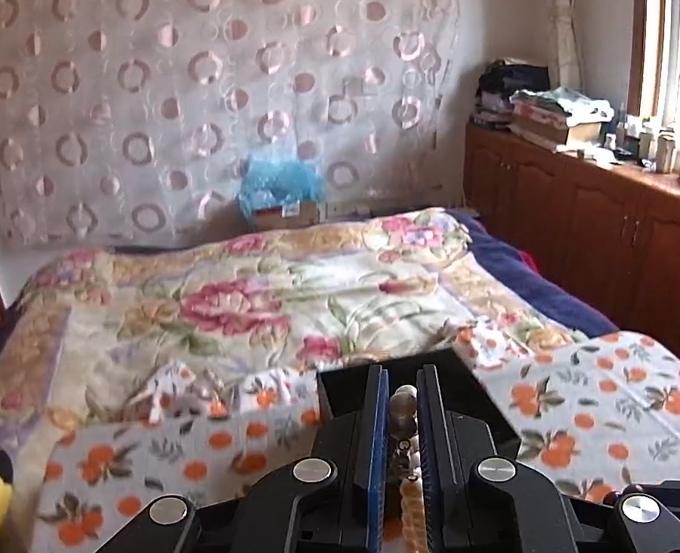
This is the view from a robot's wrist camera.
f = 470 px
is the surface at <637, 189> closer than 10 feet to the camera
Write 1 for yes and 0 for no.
1
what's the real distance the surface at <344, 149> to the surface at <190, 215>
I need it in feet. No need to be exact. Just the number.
3
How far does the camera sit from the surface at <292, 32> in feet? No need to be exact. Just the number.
6
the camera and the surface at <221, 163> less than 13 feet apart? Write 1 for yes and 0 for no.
1
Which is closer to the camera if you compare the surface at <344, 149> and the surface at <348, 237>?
surface at <348, 237>
